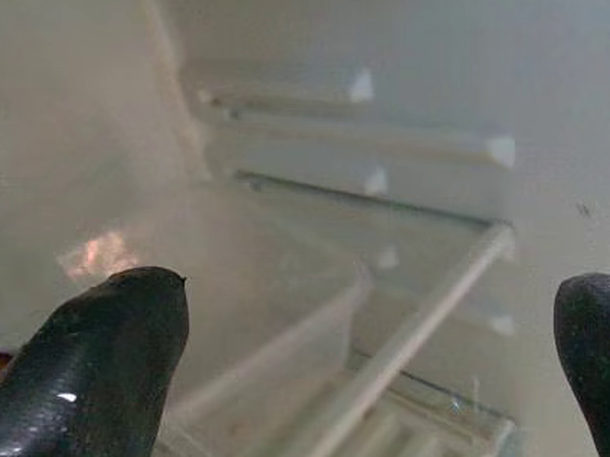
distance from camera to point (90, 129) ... 41.3 centimetres
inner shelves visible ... True
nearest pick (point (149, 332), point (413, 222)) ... Point (149, 332)
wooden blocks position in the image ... Not in view
